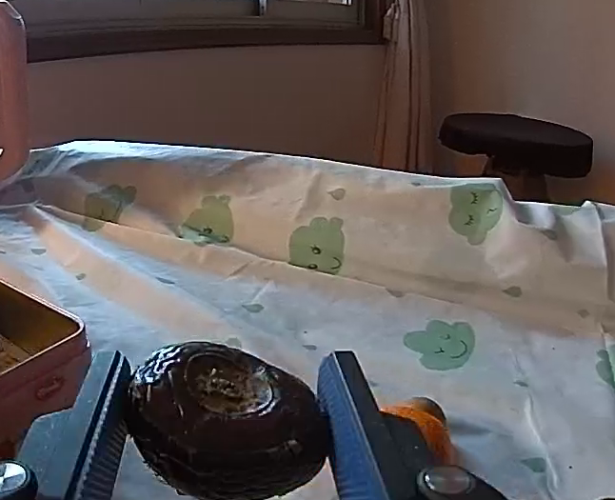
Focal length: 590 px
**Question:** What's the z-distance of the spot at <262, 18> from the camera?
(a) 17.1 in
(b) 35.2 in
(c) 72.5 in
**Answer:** c

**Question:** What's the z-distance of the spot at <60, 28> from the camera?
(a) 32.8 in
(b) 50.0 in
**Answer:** b

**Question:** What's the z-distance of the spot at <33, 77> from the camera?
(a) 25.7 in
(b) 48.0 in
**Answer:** b

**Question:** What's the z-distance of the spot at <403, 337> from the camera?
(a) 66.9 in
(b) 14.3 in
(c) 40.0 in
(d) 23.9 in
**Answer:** b

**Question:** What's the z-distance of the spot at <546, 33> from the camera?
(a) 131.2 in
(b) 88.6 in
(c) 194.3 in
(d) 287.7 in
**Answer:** b

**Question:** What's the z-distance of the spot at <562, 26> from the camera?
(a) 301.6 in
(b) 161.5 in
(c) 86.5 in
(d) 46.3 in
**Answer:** c

